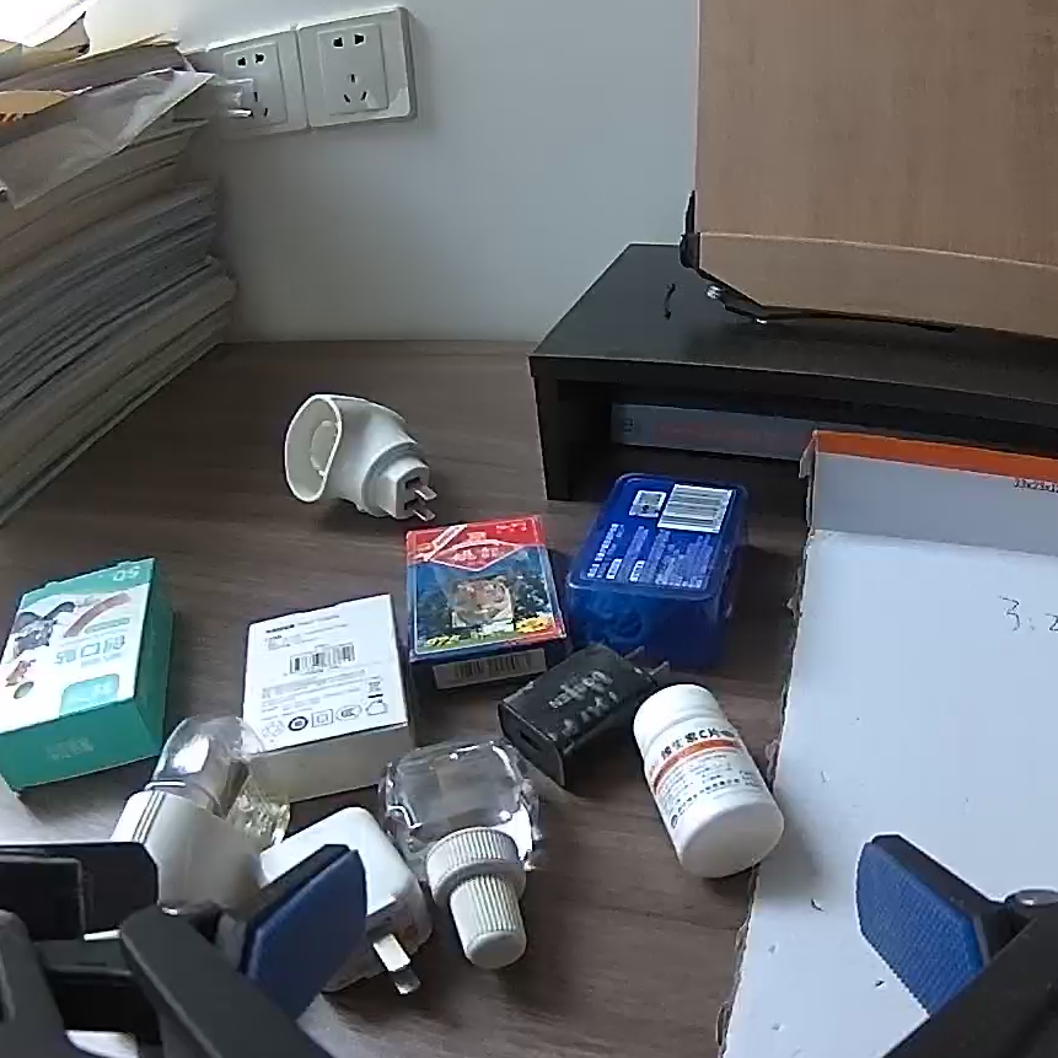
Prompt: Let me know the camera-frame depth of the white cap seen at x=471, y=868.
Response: 24.4 centimetres

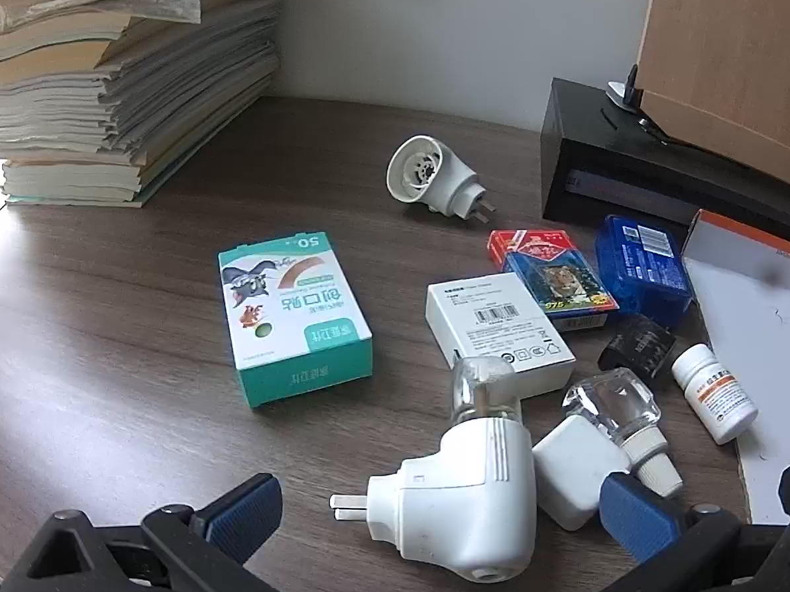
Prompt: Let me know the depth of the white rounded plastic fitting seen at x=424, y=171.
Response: 35.8 centimetres

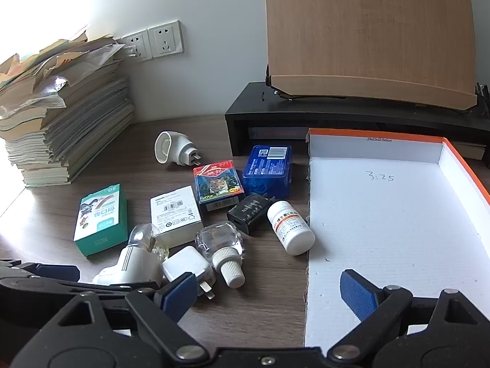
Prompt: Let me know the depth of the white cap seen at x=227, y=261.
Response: 24.5 centimetres

